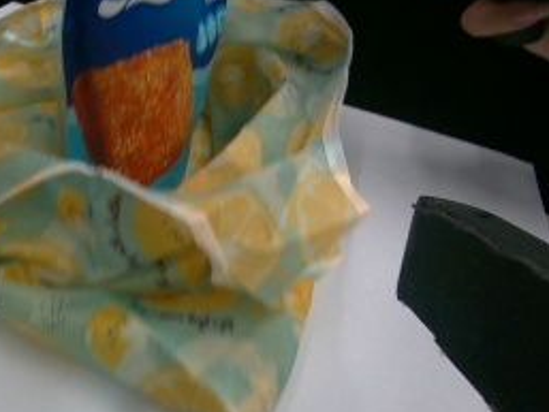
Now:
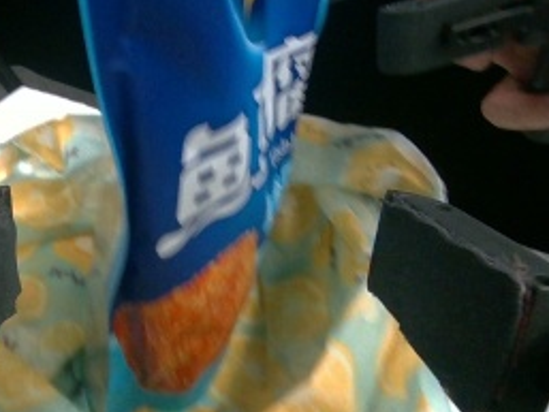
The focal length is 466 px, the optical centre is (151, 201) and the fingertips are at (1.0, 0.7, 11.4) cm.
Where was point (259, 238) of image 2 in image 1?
[193, 55]
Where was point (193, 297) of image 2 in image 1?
[135, 81]
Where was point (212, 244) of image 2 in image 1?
[148, 29]
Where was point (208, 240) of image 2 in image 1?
[142, 22]
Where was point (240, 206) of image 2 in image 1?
out of view
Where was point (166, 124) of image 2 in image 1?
out of view
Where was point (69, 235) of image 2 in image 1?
[49, 98]
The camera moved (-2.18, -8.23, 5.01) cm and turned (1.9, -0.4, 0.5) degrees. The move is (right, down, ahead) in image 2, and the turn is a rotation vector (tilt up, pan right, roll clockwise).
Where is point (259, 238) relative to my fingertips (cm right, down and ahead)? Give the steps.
Same point in image 1: (193, 55)
Lens distortion: small
Without the rotation = (193, 55) rotated by (-1.9, 0.4, -0.5) degrees = (195, 71)
Shift in y = 71 − 238 = -167 px
Pixels from centre = 71 − 201 = -130 px
Depth = (focal length × move down − pixels from centre × move ahead) ÷ shift = (466 × (-8.23) − (-130) × 5.01) ÷ (-167) = (-3835.18 − (-651.3)) ÷ (-167) = -3183.88 ÷ (-167) = 19.1 cm
Right of the camera = (x − centre x) × depth ÷ focal length = (259 − 151) × 19.1 ÷ 466 = 4.4 cm
Down from the camera = (y − centre y) × depth ÷ focal length = (238 − 201) × 19.1 ÷ 466 = 1.5 cm
From the fingertips = (right, down, depth) − fingertips = (4.4, 1.5, 19.1) − (1.0, 0.7, 11.4) = (3.4, 0.8, 7.7) cm
If I closed now, would that point be between the fingertips? no
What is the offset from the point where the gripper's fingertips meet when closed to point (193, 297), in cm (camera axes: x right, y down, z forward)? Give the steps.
Same point in image 1: (135, 81)
Lens distortion: small
Without the rotation = (135, 81) rotated by (-1.9, 0.4, -0.5) degrees = (137, 97)
Shift in y = 97 − 297 = -200 px
Pixels from centre = 97 − 201 = -104 px
Depth = (focal length × move down − pixels from centre × move ahead) ÷ shift = (466 × (-8.23) − (-104) × 5.01) ÷ (-200) = (-3835.18 − (-521.04)) ÷ (-200) = -3314.14 ÷ (-200) = 16.6 cm
Right of the camera = (x − centre x) × depth ÷ focal length = (193 − 151) × 16.6 ÷ 466 = 1.5 cm
Down from the camera = (y − centre y) × depth ÷ focal length = (297 − 201) × 16.6 ÷ 466 = 3.4 cm
From the fingertips = (right, down, depth) − fingertips = (1.5, 3.4, 16.6) − (1.0, 0.7, 11.4) = (0.5, 2.7, 5.2) cm
If I closed now, would that point be between the fingertips? no
